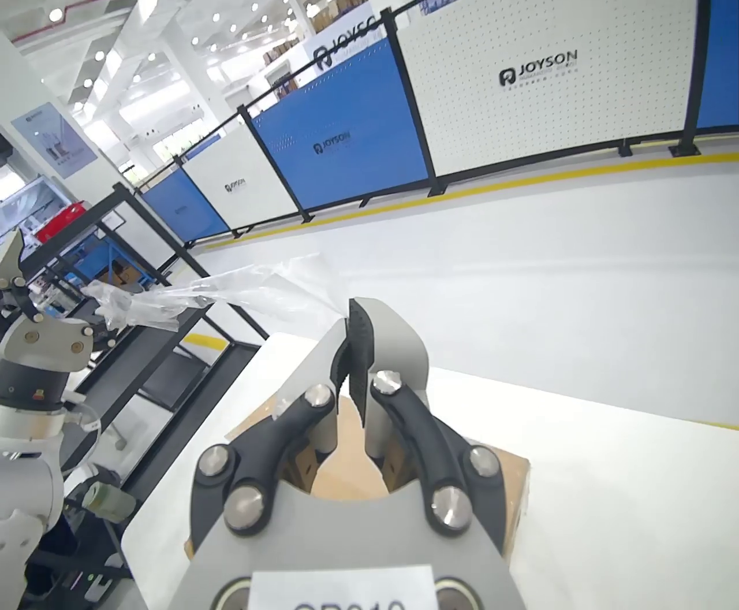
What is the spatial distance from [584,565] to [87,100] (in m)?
6.233

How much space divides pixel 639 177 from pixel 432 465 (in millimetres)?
2127

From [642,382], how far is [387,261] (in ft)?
4.361

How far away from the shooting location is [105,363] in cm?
82.4

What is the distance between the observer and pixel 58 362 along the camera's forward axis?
247 mm

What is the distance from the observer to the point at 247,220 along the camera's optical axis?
3.230 metres

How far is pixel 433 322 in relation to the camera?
1299mm

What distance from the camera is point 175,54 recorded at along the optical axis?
3517 millimetres

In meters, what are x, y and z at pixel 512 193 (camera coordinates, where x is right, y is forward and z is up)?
(0.998, 1.791, 0.709)

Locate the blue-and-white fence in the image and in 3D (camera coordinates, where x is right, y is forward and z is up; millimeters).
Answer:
(547, 86), at (1085, 1506, 1250)

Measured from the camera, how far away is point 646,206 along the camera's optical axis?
1.249m

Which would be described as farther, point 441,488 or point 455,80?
point 455,80

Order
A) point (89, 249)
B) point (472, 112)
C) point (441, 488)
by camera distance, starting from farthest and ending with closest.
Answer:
point (89, 249) → point (472, 112) → point (441, 488)

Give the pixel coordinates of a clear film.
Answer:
(230, 290)

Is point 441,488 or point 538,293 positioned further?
point 538,293

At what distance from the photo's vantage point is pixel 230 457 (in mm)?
68

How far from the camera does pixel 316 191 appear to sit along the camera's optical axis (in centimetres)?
265.2

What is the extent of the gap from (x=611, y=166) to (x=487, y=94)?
33.98 inches

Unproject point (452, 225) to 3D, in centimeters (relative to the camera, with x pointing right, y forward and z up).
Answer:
(59.4, 181.3, 49.4)
